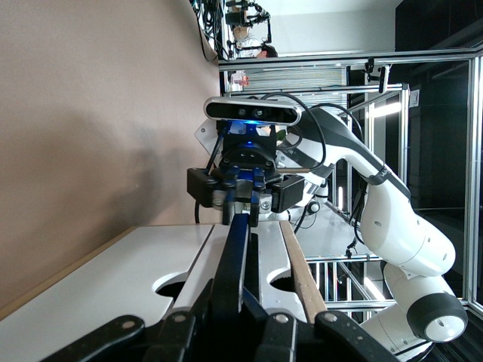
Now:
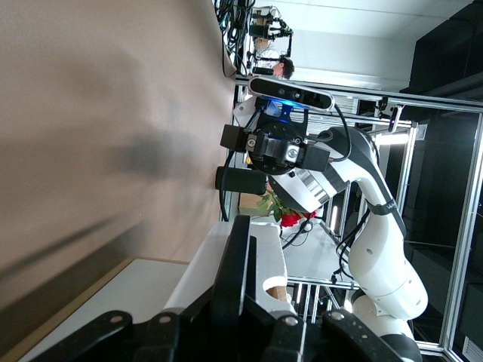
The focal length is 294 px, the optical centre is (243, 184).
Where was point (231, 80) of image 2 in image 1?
[213, 65]
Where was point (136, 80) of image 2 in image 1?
[111, 44]
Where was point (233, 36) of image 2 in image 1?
[209, 20]
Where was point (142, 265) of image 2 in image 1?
[146, 230]
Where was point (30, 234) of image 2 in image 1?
[19, 181]
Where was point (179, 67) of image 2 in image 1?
[156, 41]
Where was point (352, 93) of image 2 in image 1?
[339, 60]
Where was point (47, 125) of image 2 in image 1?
[18, 70]
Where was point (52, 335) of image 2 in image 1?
[59, 285]
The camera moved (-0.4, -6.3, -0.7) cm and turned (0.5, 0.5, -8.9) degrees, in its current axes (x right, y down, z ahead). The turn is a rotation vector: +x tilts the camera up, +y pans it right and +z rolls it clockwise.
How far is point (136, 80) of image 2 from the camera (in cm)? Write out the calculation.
Same point in image 1: (111, 44)
Lens distortion: small
Corrected for the turn = (111, 44) rotated by (-0.5, -0.5, 8.9) degrees = (132, 28)
Disparity in y = 28 - 80 = -52 px
Pixels from centre = 28 - 184 = -156 px
Depth = (focal length * move down - pixels from centre * move ahead) / disparity = (294 * (-6.3) - (-156) * (-0.7)) / (-52) = (-1852.2 - 109.2) / (-52) = -1961.4 / (-52) = 37.7 cm
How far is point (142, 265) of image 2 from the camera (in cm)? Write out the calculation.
Same point in image 1: (146, 230)
Lens distortion: small
Corrected for the turn = (146, 230) rotated by (-0.5, -0.5, 8.9) degrees = (137, 217)
Disparity in y = 217 - 265 = -48 px
Pixels from centre = 217 - 184 = 33 px
Depth = (focal length * move down - pixels from centre * move ahead) / disparity = (294 * (-6.3) - 33 * (-0.7)) / (-48) = (-1852.2 - (-23.1)) / (-48) = -1829.1 / (-48) = 38.1 cm
